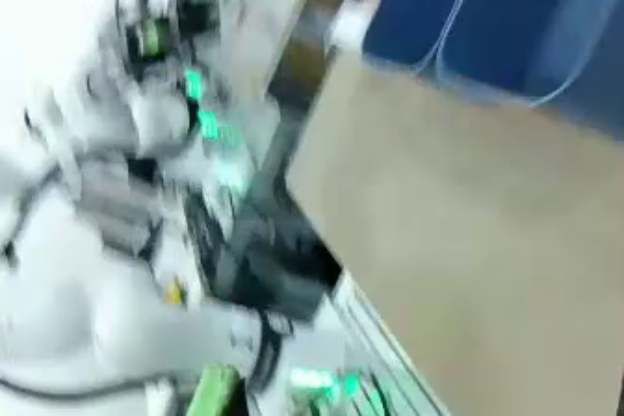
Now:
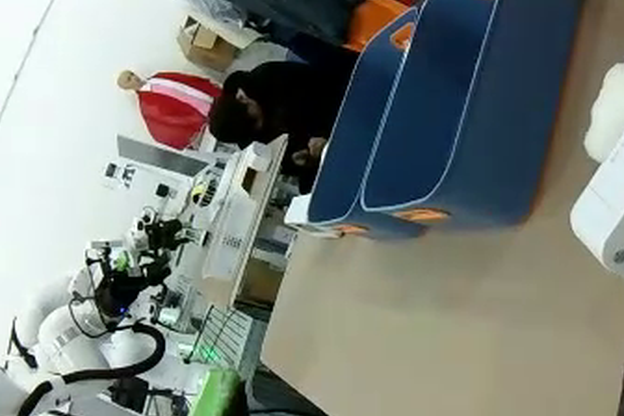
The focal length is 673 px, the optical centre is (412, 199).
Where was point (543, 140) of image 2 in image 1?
out of view
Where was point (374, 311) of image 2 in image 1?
[430, 174]
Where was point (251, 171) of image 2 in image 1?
out of view
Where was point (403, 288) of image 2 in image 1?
[472, 161]
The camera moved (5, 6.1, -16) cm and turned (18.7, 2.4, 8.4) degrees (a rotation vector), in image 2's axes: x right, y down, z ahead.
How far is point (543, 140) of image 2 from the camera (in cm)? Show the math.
Match in image 1: out of view, so can't triangulate
Depth by eye ≈ 60.1 cm
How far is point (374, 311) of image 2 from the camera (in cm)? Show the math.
Match in image 1: (430, 174)
Lens distortion: small
With the camera's turn undone = (430, 174) rotated by (-18.7, -2.4, -8.4) degrees = (414, 398)
Shift in y = 398 - 311 = 87 px
Pixels from centre = 398 - 199 = 199 px
Depth = (focal length * move down - pixels from centre * move ahead) / shift = (673 * 6.1 - 199 * (-16)) / 87 = (4105.3 - (-3184)) / 87 = 7289.3 / 87 = 83.8 cm
